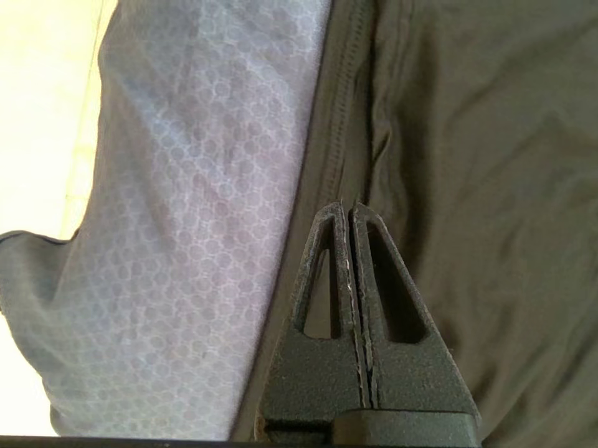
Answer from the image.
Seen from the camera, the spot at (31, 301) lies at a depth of 0.237 meters.
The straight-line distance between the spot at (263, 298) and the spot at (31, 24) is 0.740 meters.
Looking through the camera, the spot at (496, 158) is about 0.230 meters away.
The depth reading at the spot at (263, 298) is 0.201 meters.
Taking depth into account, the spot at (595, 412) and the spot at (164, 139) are 0.377 meters apart.
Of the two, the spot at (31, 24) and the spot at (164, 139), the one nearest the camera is the spot at (164, 139).
